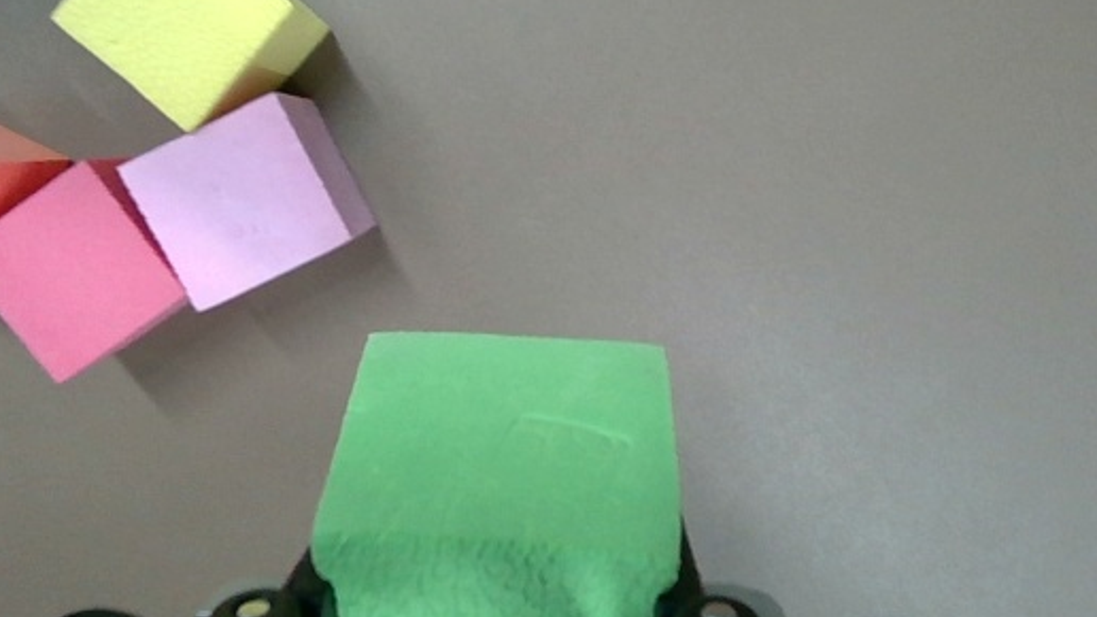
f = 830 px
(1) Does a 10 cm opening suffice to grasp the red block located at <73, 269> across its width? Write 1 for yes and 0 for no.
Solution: 1
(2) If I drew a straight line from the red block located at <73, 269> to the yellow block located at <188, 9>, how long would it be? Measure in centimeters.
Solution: About 10.3 cm.
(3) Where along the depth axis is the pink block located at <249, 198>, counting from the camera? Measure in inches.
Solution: About 11.7 in.
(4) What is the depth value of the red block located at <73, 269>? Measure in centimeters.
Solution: About 29.6 cm.
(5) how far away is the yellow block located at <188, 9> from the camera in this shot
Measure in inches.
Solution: About 11.2 in.
